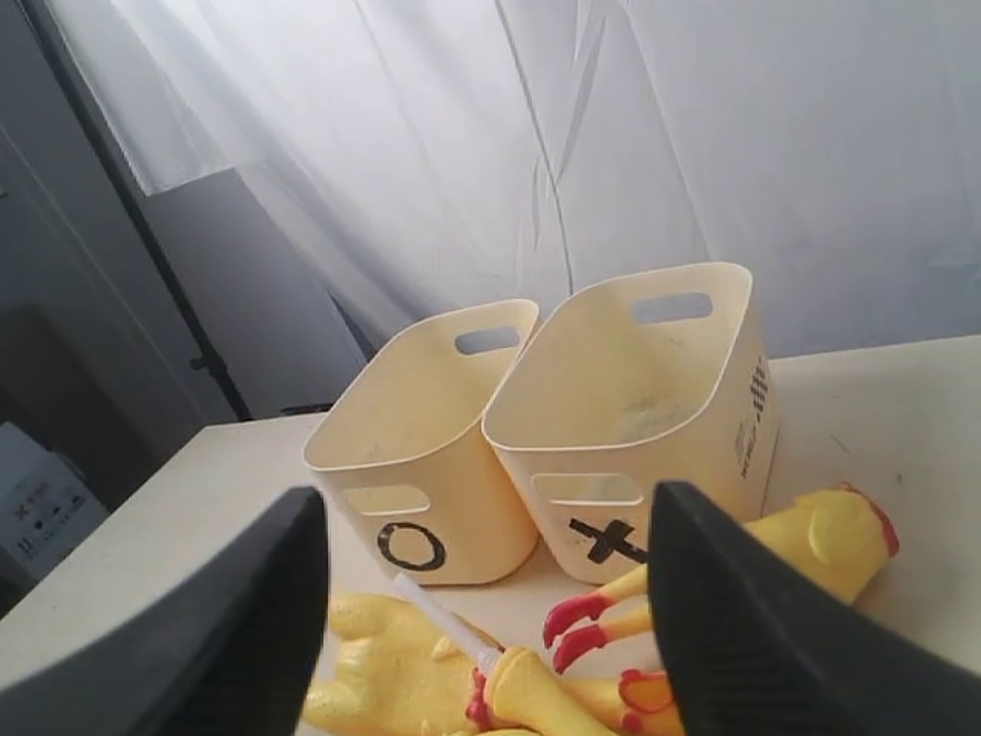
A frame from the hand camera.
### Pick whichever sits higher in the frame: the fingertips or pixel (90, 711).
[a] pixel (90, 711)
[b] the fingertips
b

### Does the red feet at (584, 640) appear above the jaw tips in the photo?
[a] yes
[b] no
b

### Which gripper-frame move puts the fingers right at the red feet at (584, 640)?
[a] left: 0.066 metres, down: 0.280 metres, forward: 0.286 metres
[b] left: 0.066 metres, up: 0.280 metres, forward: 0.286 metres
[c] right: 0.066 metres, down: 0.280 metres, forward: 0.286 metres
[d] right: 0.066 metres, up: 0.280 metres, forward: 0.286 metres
c

